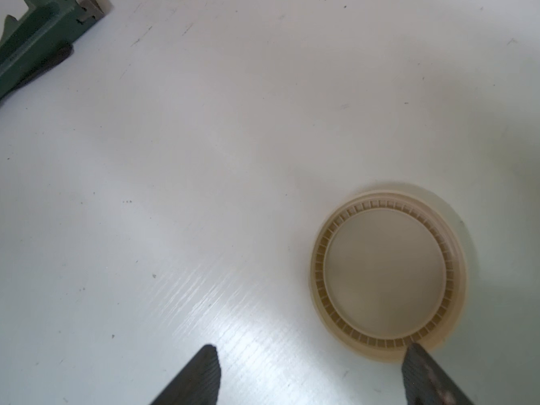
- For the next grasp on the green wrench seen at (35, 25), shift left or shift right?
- I'd say left.
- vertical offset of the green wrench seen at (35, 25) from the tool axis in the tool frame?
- You'd move 11.2 cm up.
